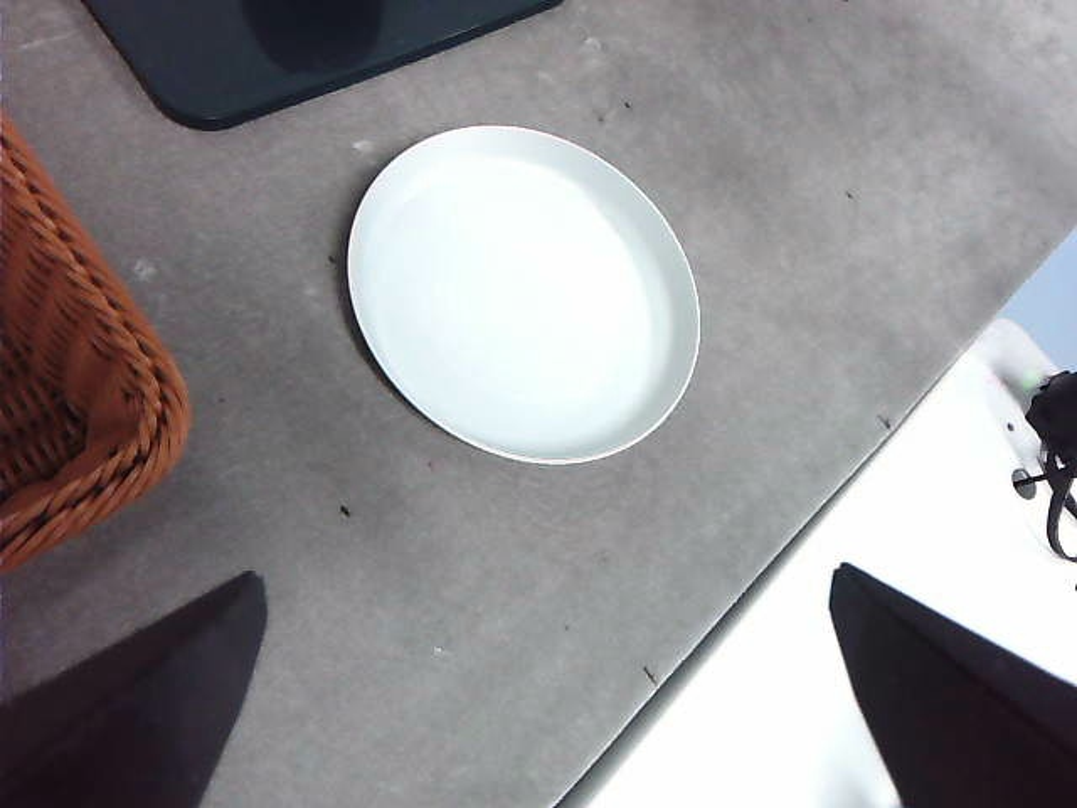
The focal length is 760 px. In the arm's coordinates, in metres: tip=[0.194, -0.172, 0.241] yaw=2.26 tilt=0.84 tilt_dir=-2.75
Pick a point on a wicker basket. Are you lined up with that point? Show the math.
Wicker basket: at (95, 411)
Spot straight below the gripper: (387, 697)
Gap right in the picture ≈ -0.121 m
Gap up in the picture ≈ 0.097 m
Picture right, in the arm's axes = (cos(yaw), sin(yaw)) = (cos(2.26), sin(2.26)) = (-0.636, 0.772)
Picture up, in the arm's axes = (-sin(yaw), cos(yaw)) = (-0.772, -0.636)
Move = gap right * picture right + gap up * picture up = -0.121 * (-0.636, 0.772) + 0.097 * (-0.772, -0.636) = (0.002, -0.155) m
Target = tip + move = (0.194, -0.172) + (0.002, -0.155) = (0.196, -0.327) m
Length of the move = sqrt(0.002^2 + (-0.155)^2) = 0.155 m
Lined up (within 0.02 m)? 0.155 >= 0.02, so no
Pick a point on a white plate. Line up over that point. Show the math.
White plate: at (522, 281)
Spot straight below the gripper: (387, 697)
Gap right in the picture ≈ 0.051 m
Gap up in the picture ≈ 0.204 m
Picture right, in the arm's axes = (cos(yaw), sin(yaw)) = (cos(2.26), sin(2.26)) = (-0.636, 0.772)
Picture up, in the arm's axes = (-sin(yaw), cos(yaw)) = (-0.772, -0.636)
Move = gap right * picture right + gap up * picture up = 0.051 * (-0.636, 0.772) + 0.204 * (-0.772, -0.636) = (-0.190, -0.090) m
Target = tip + move = (0.194, -0.172) + (-0.190, -0.090) = (0.004, -0.262) m
Length of the move = sqrt((-0.190)^2 + (-0.090)^2) = 0.210 m
Lined up before the move (within 0.02 m)? 0.210 >= 0.02, so no
